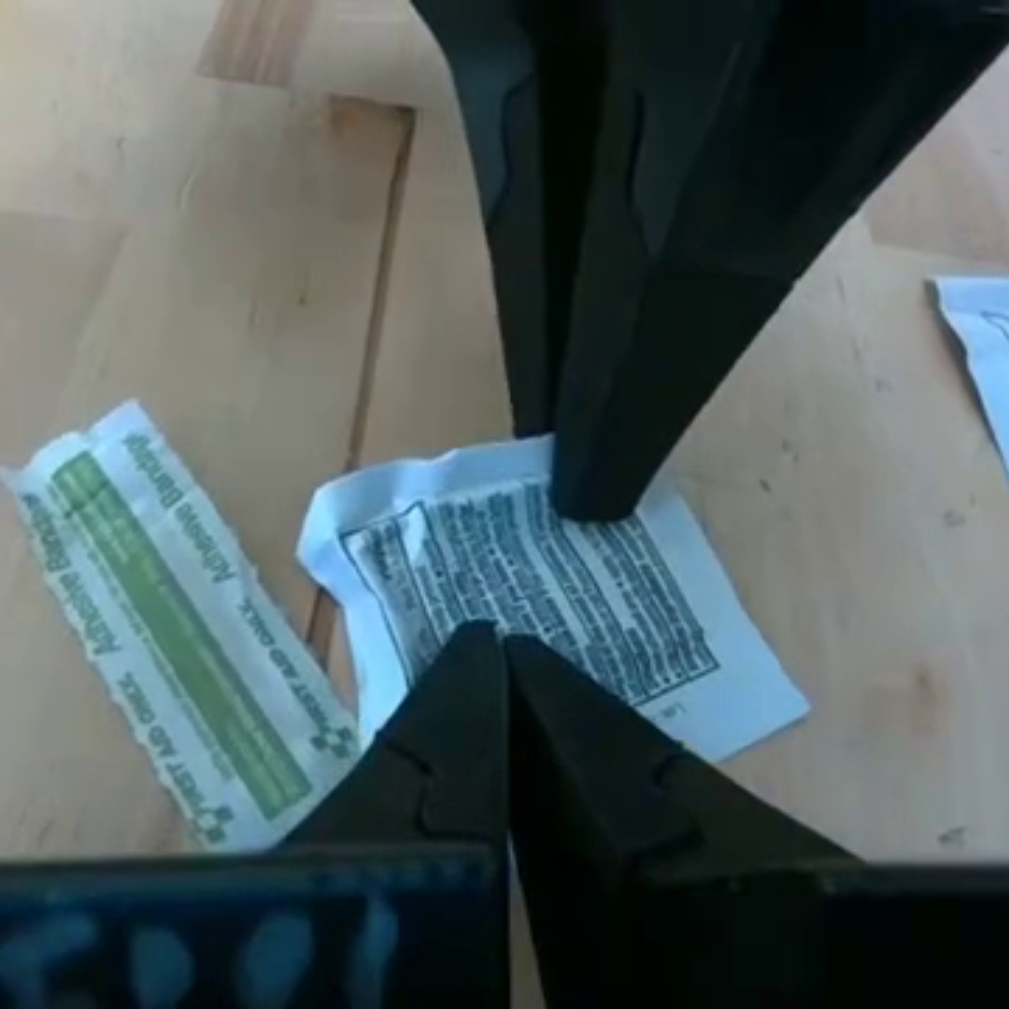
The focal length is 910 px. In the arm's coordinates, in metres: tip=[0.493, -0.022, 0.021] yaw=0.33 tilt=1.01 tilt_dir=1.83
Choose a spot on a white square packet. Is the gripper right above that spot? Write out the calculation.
White square packet: pixel (567, 584)
Going straight down, the gripper lands at: (506, 685)
Offset right in the picture ~ 0.008 m
Offset up in the picture ~ 0.013 m
Picture right, in the arm's axes = (cos(yaw), sin(yaw)) = (cos(0.33), sin(0.33)) = (0.946, 0.324)
Picture up, in the arm's axes = (-sin(yaw), cos(yaw)) = (-0.324, 0.946)
Move = offset right * picture right + offset up * picture up = 0.008 * (0.946, 0.324) + 0.013 * (-0.324, 0.946) = (0.003, 0.015) m
Goal = tip + move = (0.493, -0.022) + (0.003, 0.015) = (0.496, -0.007) m
Length of the move = sqrt(0.003**2 + 0.015**2) = 0.015 m
Lined up (within 0.02 m)? 0.015 < 0.02, so yes
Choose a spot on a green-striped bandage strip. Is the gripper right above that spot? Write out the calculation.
Green-striped bandage strip: pixel (175, 651)
Going straight down, the gripper lands at: (506, 685)
Offset right in the picture ~ -0.040 m
Offset up in the picture ~ 0.002 m
Picture right, in the arm's axes = (cos(yaw), sin(yaw)) = (cos(0.33), sin(0.33)) = (0.946, 0.324)
Picture up, in the arm's axes = (-sin(yaw), cos(yaw)) = (-0.324, 0.946)
Move = offset right * picture right + offset up * picture up = -0.040 * (0.946, 0.324) + 0.002 * (-0.324, 0.946) = (-0.038, -0.011) m
Goal = tip + move = (0.493, -0.022) + (-0.038, -0.011) = (0.455, -0.033) m
Length of the move = sqrt((-0.038)**2 + (-0.011)**2) = 0.040 m
Lined up (within 0.02 m)? 0.040 >= 0.02, so no
